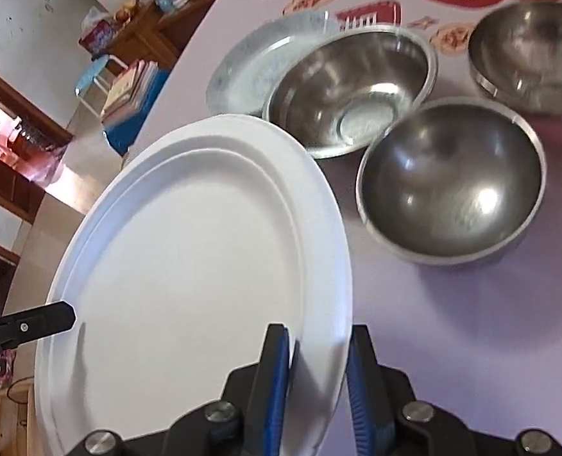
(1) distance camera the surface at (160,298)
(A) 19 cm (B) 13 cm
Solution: (A)
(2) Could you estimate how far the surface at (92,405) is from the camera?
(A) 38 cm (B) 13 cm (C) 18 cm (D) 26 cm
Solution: (C)
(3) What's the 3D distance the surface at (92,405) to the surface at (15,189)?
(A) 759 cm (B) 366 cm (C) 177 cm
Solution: (B)
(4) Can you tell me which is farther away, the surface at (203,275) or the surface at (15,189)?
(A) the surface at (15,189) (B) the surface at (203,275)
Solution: (A)
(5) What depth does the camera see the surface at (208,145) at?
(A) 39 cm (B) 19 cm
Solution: (B)
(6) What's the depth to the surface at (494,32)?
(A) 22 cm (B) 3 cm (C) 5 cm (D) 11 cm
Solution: (A)
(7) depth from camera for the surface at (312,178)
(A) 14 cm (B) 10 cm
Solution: (A)
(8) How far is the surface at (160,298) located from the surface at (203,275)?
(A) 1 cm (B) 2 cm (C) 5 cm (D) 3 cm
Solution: (D)
